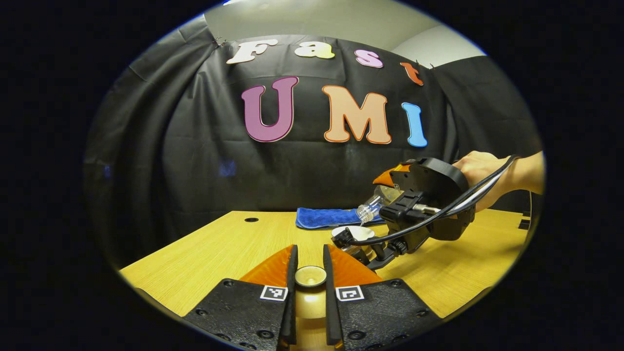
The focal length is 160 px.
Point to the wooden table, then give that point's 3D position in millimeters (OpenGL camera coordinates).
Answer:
(204,248), at (-242, -179, -260)

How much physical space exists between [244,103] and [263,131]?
0.203m

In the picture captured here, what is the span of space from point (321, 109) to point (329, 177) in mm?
339

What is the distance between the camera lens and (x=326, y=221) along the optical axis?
450mm

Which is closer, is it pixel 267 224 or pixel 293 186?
pixel 267 224

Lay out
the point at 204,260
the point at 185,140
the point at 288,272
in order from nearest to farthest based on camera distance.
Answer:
the point at 288,272 → the point at 204,260 → the point at 185,140

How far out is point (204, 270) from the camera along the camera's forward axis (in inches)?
6.95

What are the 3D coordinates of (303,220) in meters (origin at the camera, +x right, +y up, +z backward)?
(-0.022, -0.146, -0.465)

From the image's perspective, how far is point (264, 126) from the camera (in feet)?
1.936

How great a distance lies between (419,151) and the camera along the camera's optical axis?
2.198 ft

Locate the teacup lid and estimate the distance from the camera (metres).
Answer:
[310,275], 0.100 metres

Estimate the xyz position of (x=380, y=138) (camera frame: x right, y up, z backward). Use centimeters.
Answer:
(31.9, 21.0, -64.4)

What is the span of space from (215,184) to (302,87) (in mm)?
633

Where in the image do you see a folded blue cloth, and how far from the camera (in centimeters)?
(324, 217), 45.9 centimeters

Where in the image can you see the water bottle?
(369, 209)

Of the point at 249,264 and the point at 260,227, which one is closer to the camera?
the point at 249,264

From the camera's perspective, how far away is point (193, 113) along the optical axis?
1.700 ft

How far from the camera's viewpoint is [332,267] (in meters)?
0.104

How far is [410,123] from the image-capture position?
656mm

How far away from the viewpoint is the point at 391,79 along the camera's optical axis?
643 mm

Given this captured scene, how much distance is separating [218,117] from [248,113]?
15.8cm
